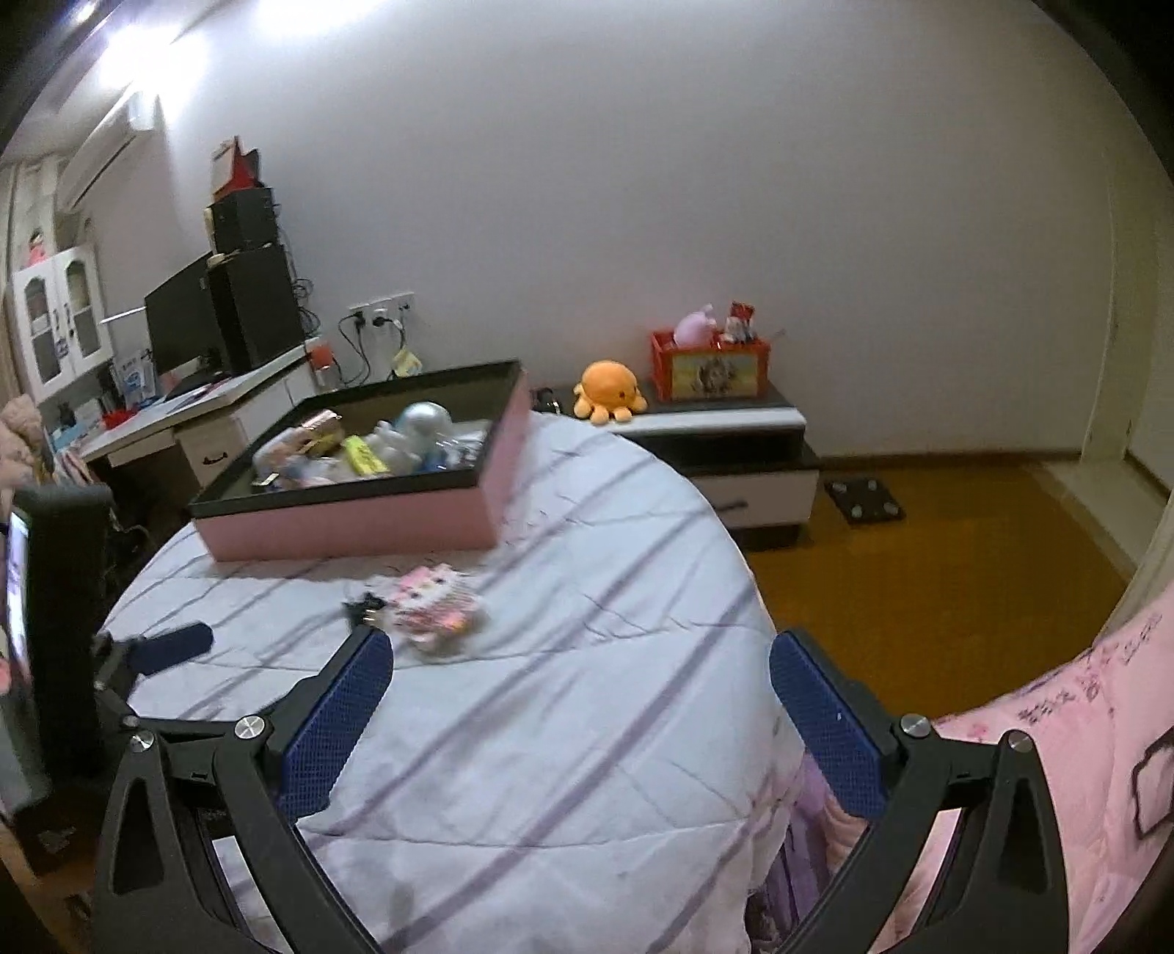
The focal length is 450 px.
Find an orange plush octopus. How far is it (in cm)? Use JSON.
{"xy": [610, 390], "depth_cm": 113.3}
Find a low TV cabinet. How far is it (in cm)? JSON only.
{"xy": [727, 441], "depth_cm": 113.5}
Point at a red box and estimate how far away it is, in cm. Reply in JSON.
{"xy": [709, 364], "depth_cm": 116.9}
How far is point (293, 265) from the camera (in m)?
1.164
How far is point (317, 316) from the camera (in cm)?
129.0
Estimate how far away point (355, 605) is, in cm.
25.0
